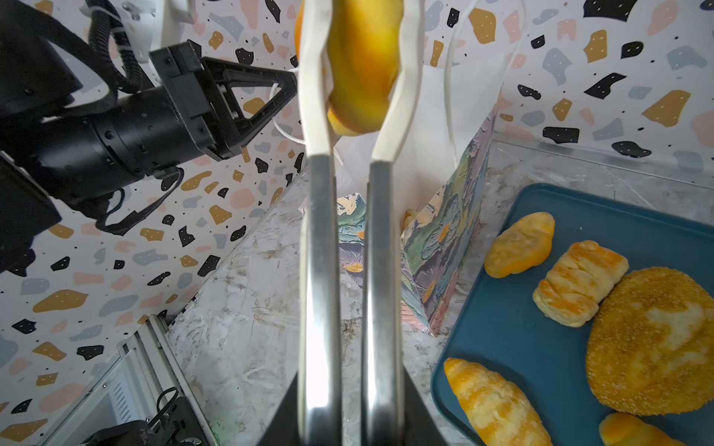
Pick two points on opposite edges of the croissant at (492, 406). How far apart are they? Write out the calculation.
Real span ≈ 6.8 cm
Edges: (469, 422), (520, 389)
Apparent span = √((520 − 469)² + (422 − 389)²) = 61 px
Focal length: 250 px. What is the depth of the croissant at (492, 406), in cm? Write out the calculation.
Depth = focal length × real span / apparent span = 250 × 6.8 / 61 = 27.9 cm
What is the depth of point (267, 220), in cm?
61.3
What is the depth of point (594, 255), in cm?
31.6
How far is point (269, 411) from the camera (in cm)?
39.1
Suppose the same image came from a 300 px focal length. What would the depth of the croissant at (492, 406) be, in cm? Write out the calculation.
Depth = focal length × real span / apparent span = 300 × 6.8 / 61 = 33.4 cm
